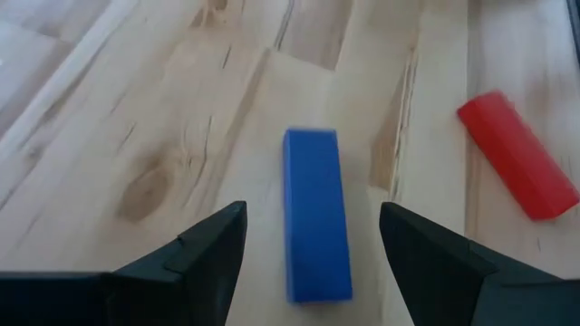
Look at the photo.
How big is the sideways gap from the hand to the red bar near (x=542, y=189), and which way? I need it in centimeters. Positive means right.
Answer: +12.9
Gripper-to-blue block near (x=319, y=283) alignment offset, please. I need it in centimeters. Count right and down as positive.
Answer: [+0.1, +2.9]
